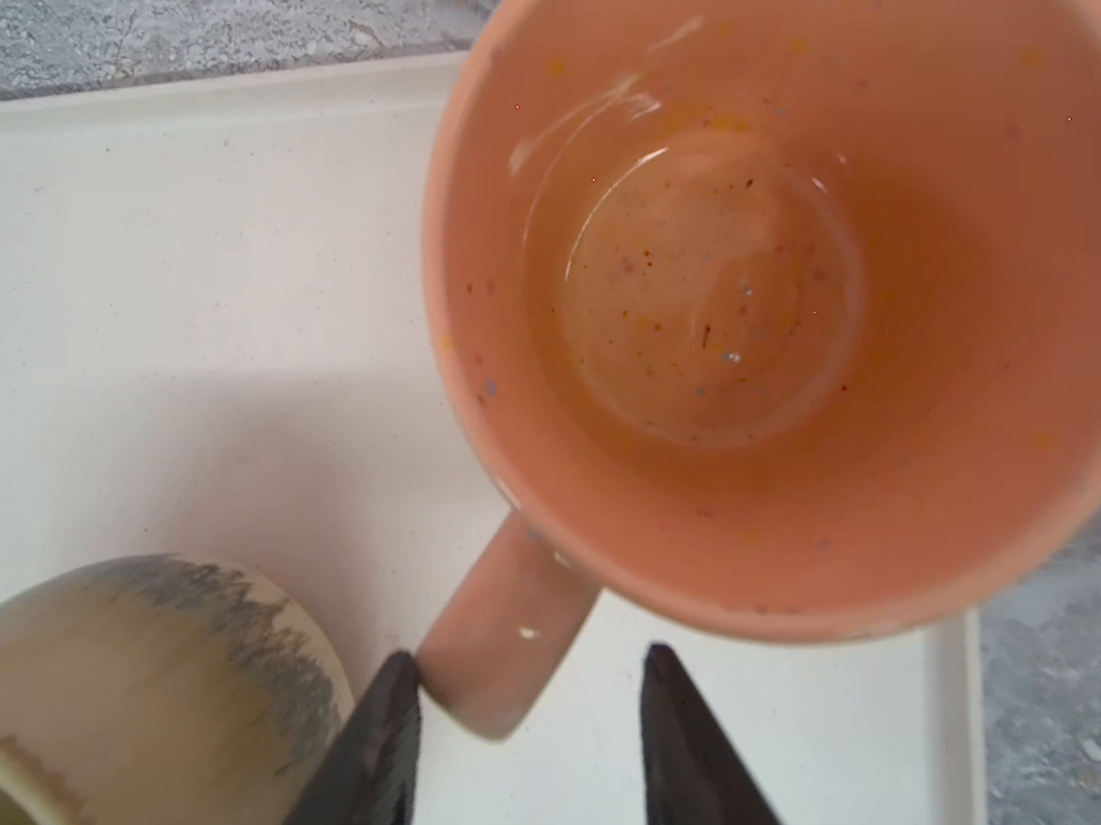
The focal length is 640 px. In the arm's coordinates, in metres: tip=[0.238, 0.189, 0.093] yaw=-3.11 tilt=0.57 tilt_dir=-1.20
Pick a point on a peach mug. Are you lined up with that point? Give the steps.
Peach mug: at (792, 211)
Going straight down, the gripper lands at: (519, 684)
Error right in the picture ≈ 0.054 m
Error up in the picture ≈ 0.080 m
Picture right, in the arm's axes = (cos(yaw), sin(yaw)) = (cos(-3.11), sin(-3.11)) = (-1.000, -0.032)
Picture up, in the arm's axes = (-sin(yaw), cos(yaw)) = (0.032, -1.000)
Move = error right × picture right + error up × picture up = 0.054 × (-1.000, -0.032) + 0.080 × (0.032, -1.000) = (-0.051, -0.082) m
New position = tip + move = (0.238, 0.189) + (-0.051, -0.082) = (0.187, 0.107) m
Distance to move = √((-0.051)² + (-0.082)²) = 0.097 m
Lined up (within 0.02 m)? 0.097 ≥ 0.02, so no
